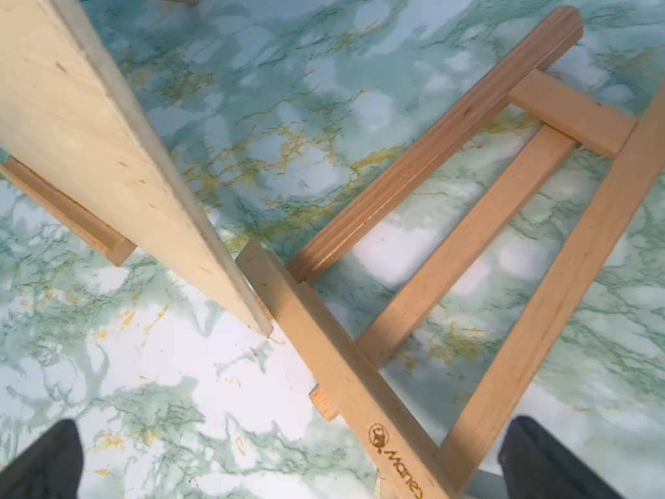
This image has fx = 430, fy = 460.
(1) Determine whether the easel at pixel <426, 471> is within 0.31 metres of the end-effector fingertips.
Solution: yes
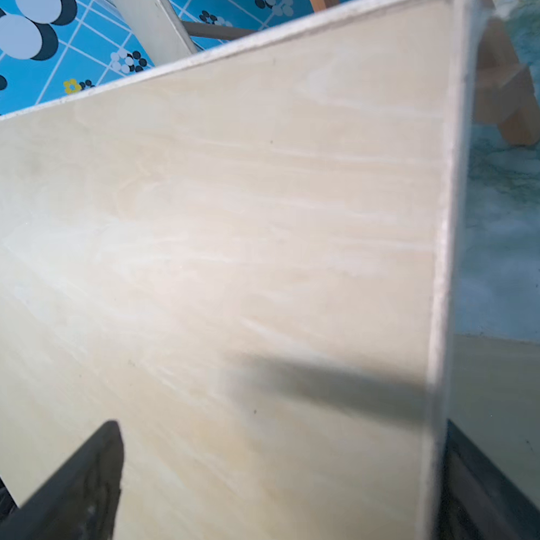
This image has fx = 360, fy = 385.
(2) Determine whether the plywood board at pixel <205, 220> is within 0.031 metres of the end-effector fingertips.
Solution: no
